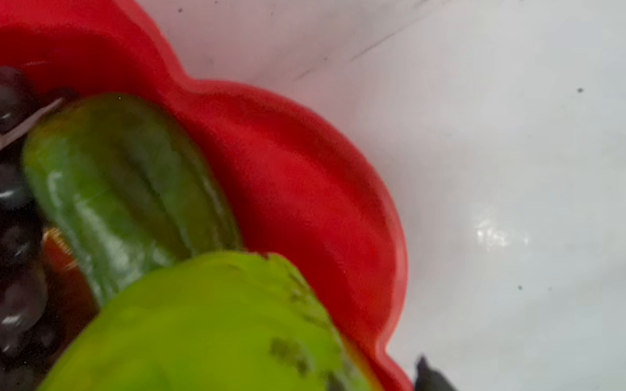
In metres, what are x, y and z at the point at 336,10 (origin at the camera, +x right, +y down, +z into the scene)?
(0.007, -0.054, 0.163)

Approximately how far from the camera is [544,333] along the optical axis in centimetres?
22.4

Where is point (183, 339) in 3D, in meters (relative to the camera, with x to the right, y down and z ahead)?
(-0.018, 0.018, 0.075)

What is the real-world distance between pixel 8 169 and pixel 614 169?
7.34 inches

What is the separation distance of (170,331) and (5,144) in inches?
3.71

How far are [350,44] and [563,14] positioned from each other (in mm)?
61

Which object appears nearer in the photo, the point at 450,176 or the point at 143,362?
the point at 143,362

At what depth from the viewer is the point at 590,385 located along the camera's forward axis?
0.236 m

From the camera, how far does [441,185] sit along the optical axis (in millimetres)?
194

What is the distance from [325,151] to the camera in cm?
13.0

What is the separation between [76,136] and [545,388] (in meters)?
0.196

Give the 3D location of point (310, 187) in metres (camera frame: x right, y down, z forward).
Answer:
(-0.002, -0.003, 0.140)

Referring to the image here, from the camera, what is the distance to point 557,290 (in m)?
0.215

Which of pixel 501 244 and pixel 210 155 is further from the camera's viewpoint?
pixel 501 244

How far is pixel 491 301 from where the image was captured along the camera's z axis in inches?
8.58

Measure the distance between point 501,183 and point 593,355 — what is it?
0.077 metres

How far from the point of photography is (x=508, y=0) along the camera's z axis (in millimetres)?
164

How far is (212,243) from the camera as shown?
0.151 m

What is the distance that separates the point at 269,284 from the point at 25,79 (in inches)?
4.07

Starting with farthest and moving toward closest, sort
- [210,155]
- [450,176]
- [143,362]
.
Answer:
[450,176] > [210,155] > [143,362]

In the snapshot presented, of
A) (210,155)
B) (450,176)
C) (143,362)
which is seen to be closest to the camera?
(143,362)

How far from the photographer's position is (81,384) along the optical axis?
75 mm
